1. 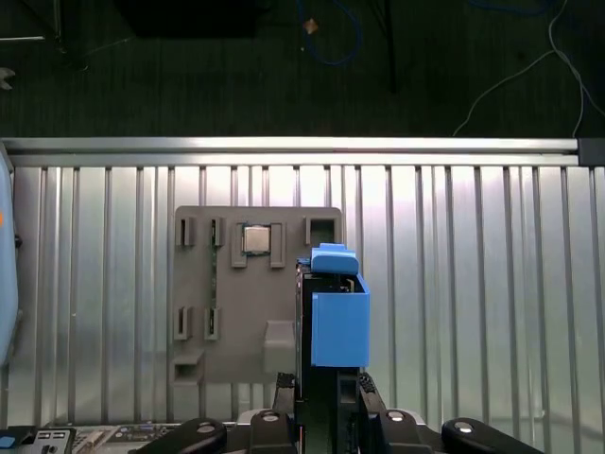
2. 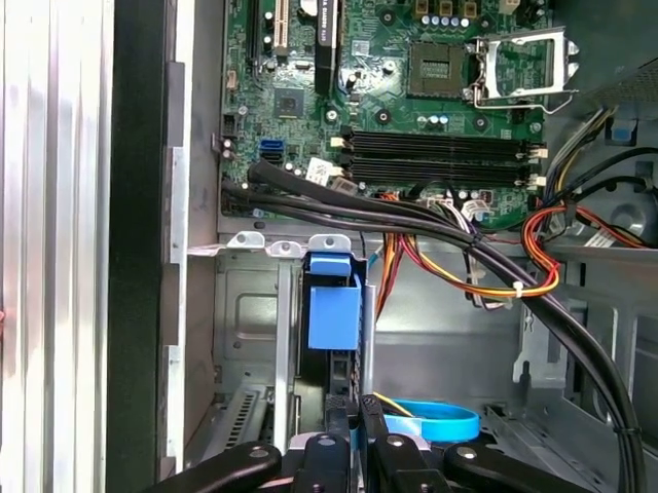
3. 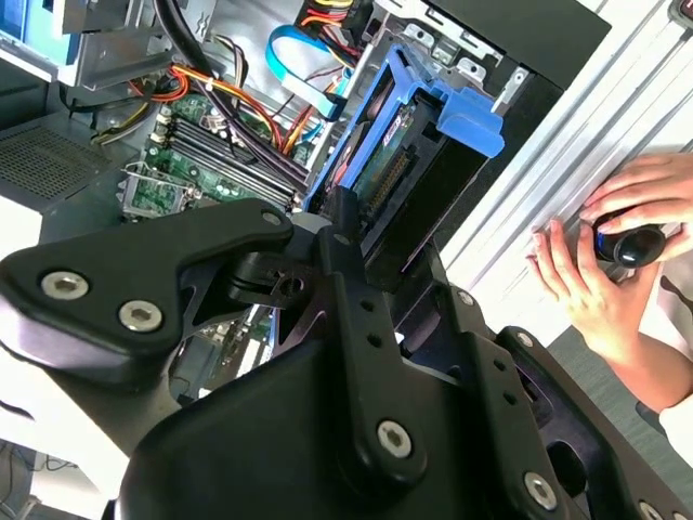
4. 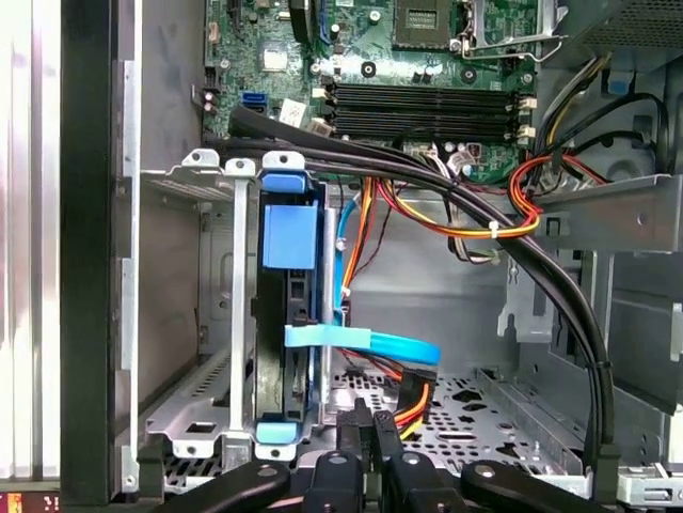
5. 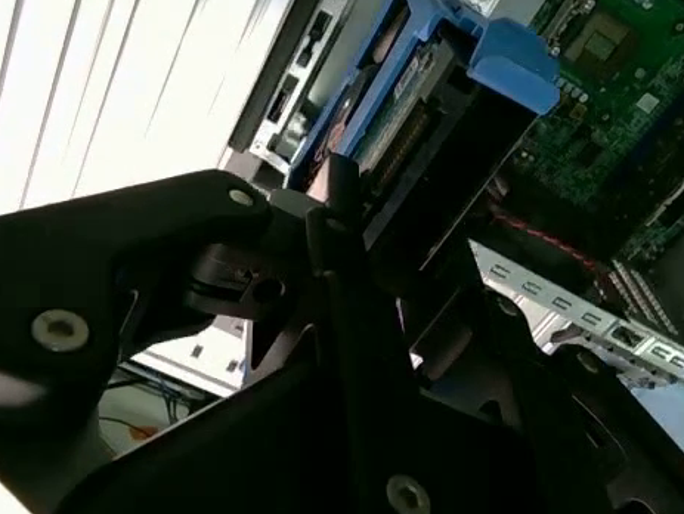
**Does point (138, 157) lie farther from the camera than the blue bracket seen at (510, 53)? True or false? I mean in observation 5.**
true

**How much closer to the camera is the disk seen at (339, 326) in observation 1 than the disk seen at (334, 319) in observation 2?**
1.8 inches

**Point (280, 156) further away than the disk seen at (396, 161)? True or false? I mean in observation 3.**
true

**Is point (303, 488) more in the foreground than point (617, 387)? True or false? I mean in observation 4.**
true

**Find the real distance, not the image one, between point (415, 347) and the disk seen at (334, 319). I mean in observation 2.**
roughly 7.2 inches

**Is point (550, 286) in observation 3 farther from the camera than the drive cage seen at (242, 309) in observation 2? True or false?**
true

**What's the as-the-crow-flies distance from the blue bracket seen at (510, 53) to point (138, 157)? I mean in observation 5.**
roughly 16.8 inches

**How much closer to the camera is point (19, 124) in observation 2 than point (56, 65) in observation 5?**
5.5 inches

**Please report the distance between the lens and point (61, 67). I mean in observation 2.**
roughly 12.3 inches

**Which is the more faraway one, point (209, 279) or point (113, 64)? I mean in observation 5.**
point (113, 64)

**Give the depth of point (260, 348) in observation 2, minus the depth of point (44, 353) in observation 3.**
10.2 inches

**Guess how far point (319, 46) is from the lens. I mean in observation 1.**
roughly 52.3 inches

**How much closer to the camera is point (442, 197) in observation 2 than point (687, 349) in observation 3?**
11.5 inches

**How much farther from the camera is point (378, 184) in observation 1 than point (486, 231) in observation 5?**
5.9 inches

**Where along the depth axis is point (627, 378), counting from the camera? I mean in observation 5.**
roughly 16.8 inches

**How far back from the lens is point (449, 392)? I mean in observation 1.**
roughly 18.6 inches

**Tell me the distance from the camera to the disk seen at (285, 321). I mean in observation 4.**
roughly 7.2 inches

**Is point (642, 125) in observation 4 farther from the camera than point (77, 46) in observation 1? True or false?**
false

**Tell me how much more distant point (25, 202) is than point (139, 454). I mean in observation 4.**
roughly 6.3 inches

